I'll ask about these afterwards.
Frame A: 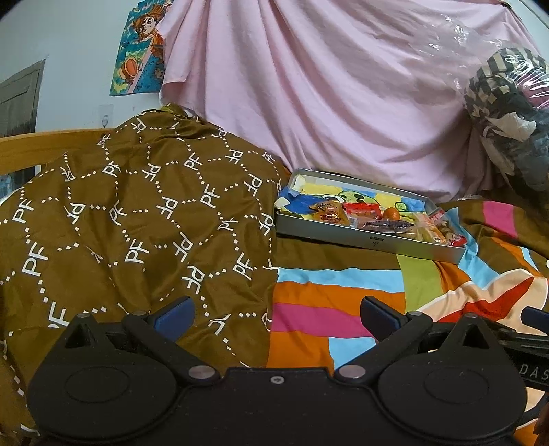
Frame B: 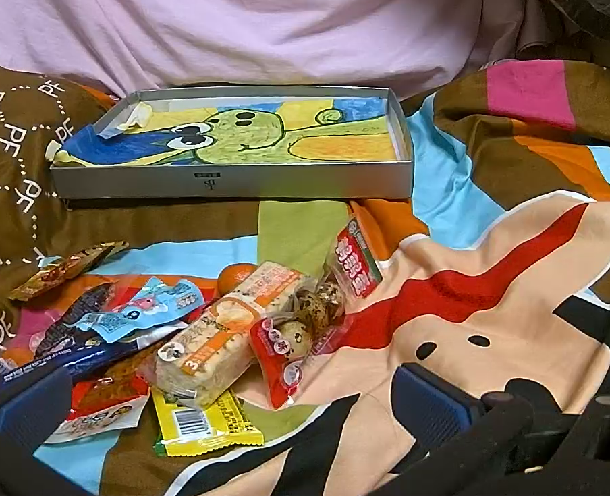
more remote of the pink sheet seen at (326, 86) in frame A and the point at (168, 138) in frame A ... the pink sheet seen at (326, 86) in frame A
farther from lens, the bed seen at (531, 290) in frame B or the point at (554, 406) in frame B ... the bed seen at (531, 290) in frame B
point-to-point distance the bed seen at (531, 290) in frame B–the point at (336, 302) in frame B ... 5.2 inches
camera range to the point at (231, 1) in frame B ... 23.8 inches
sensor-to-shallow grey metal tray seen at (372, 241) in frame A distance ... 15.6 inches
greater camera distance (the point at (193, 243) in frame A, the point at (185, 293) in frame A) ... the point at (193, 243) in frame A
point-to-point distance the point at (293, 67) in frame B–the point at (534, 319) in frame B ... 17.8 inches
